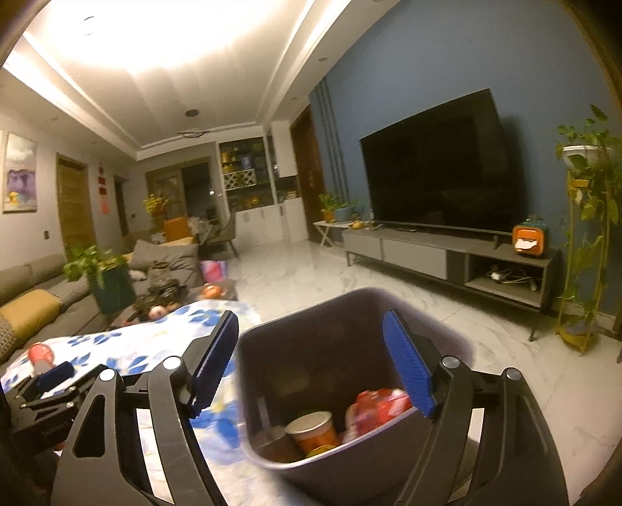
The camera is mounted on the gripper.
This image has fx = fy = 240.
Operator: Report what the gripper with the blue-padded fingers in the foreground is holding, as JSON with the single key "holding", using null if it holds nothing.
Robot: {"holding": null}
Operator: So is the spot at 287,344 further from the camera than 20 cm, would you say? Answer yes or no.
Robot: yes
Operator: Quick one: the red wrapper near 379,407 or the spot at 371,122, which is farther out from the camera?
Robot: spot at 371,122
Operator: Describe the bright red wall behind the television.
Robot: The wall behind the television is blue, not red.
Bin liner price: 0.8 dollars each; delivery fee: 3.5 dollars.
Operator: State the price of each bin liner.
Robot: 0.8 dollars
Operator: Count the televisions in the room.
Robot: One television
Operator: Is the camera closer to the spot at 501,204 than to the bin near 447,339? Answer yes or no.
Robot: no
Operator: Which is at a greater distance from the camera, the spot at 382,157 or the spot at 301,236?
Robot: spot at 301,236
